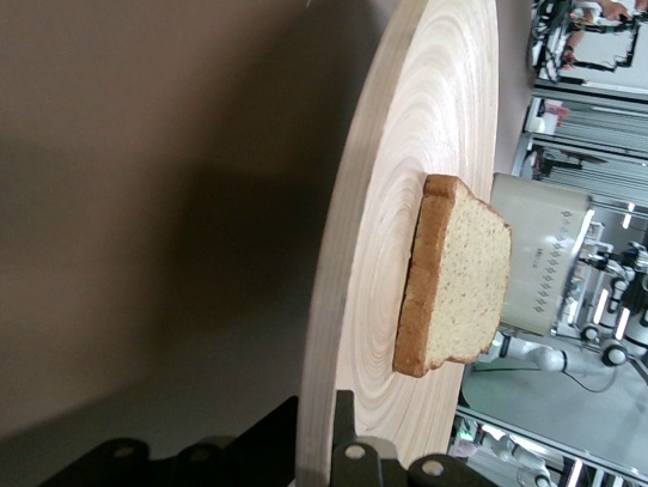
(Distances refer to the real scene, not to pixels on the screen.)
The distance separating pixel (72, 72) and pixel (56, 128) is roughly 0.5 inches.
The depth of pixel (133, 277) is 5.3 inches.
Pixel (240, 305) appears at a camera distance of 7.6 inches.
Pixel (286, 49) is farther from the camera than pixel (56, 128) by 2.7 inches.
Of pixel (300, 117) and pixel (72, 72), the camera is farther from pixel (300, 117).
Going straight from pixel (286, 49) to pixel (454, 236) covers 4.3 inches.
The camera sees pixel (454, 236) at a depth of 8.5 inches.
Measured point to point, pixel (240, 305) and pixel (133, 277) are 2.4 inches apart.
